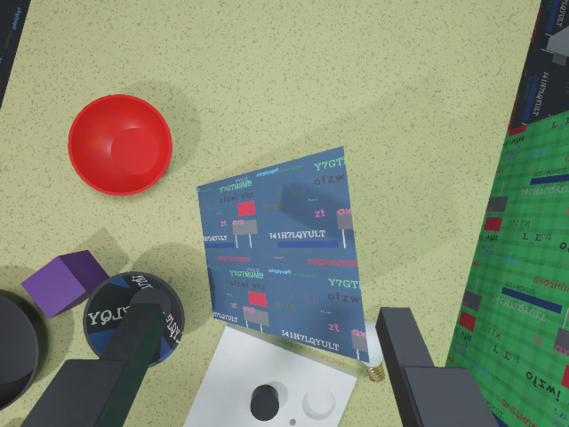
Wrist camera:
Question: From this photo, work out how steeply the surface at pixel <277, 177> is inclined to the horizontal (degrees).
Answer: 44

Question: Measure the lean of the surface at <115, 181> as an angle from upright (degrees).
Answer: 38

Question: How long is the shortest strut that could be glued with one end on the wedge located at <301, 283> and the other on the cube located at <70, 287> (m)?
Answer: 0.096

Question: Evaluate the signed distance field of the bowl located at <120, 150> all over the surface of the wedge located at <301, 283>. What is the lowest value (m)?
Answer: 0.034

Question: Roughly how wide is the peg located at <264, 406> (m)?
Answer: 0.028

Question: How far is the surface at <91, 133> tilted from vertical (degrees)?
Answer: 33

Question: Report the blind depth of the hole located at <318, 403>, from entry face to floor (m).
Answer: 0.007

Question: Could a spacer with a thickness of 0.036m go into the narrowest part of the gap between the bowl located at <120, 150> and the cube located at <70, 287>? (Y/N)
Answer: Y.

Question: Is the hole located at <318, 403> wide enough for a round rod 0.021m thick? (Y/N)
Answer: Y.

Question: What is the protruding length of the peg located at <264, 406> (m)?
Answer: 0.012

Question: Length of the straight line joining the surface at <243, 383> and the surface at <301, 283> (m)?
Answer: 0.152

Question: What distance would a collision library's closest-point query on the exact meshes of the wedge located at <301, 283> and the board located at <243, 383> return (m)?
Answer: 0.006

